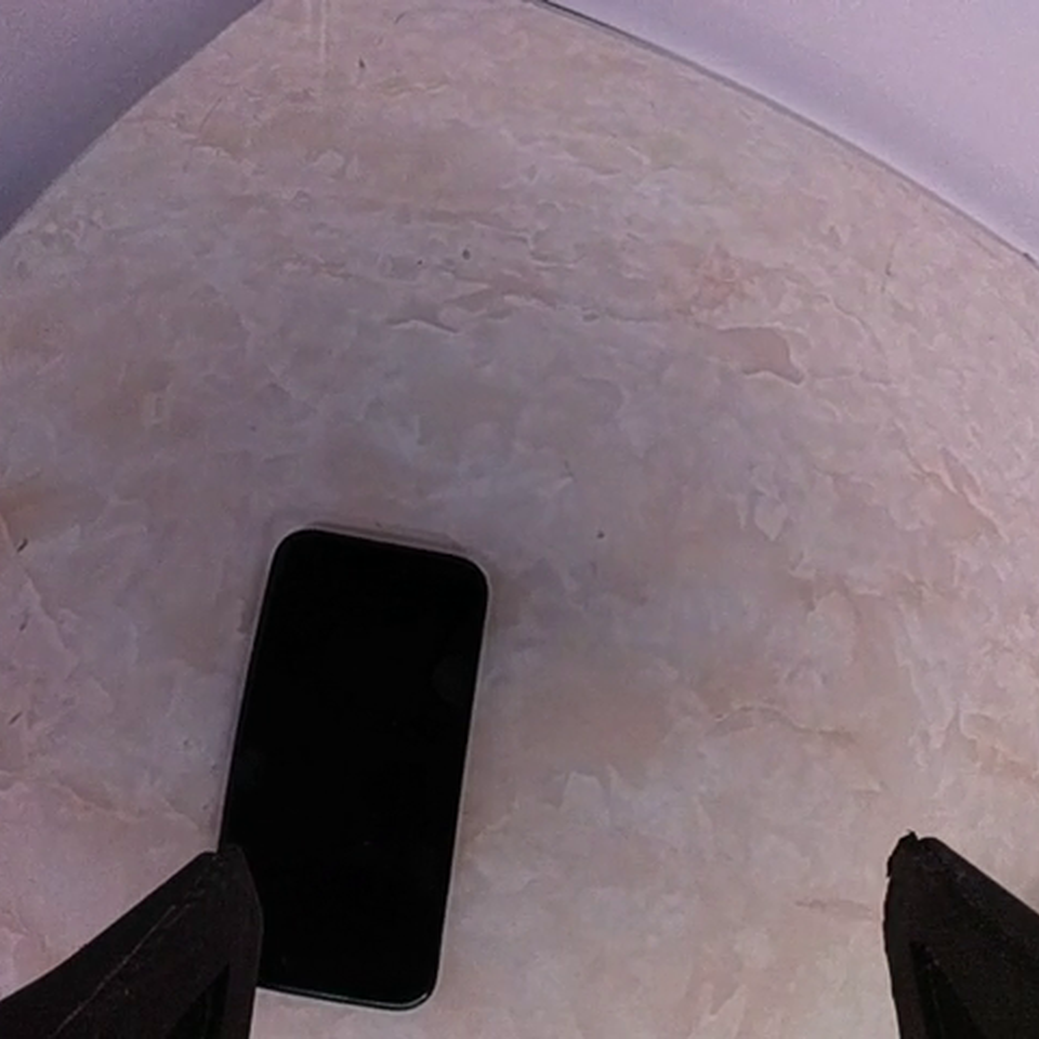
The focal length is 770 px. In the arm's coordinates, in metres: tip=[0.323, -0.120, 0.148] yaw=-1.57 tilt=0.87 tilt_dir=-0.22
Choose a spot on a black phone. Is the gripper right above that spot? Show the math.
Black phone: pixel (347, 773)
Where the gripper would land: (454, 855)
Error right in the picture ≈ -0.033 m
Error up in the picture ≈ 0.024 m
Picture right, in the arm's axes = (cos(yaw), sin(yaw)) = (cos(-1.57), sin(-1.57)) = (0.001, -1.000)
Picture up, in the arm's axes = (-sin(yaw), cos(yaw)) = (1.000, 0.001)
Move = error right * picture right + error up * picture up = -0.033 * (0.001, -1.000) + 0.024 * (1.000, 0.001) = (0.024, 0.033) m
Goal = tip + move = (0.323, -0.120) + (0.024, 0.033) = (0.347, -0.087) m
Distance to move = sqrt(0.024^2 + 0.033^2) = 0.041 m
Lined up (within 0.02 m)? 0.041 >= 0.02, so no
